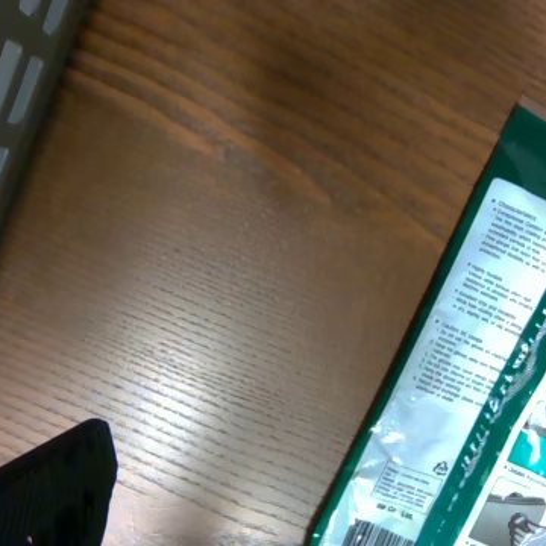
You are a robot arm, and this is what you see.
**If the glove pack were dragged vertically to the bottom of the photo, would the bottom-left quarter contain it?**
No

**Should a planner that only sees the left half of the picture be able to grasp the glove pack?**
No

